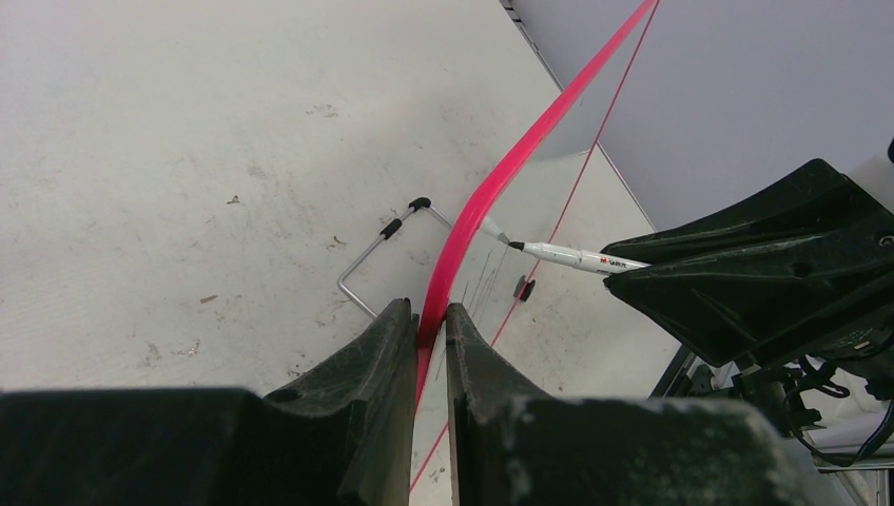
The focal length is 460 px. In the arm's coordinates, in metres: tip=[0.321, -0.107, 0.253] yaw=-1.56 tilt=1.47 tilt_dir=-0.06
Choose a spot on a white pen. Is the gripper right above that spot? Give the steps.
White pen: pixel (585, 260)
Going straight down, the gripper lands at: (245, 432)
Error right in the picture ≈ 0.092 m
Error up in the picture ≈ 0.054 m
Picture right, in the arm's axes = (cos(yaw), sin(yaw)) = (cos(-1.56), sin(-1.56)) = (0.011, -1.000)
Picture up, in the arm's axes = (-sin(yaw), cos(yaw)) = (1.000, 0.011)
Move = error right × picture right + error up × picture up = 0.092 × (0.011, -1.000) + 0.054 × (1.000, 0.011) = (0.055, -0.091) m
New position = tip + move = (0.321, -0.107) + (0.055, -0.091) = (0.376, -0.198) m
Distance to move = √(0.055² + (-0.091)²) = 0.106 m
Lined up (within 0.02 m)? 0.106 ≥ 0.02, so no
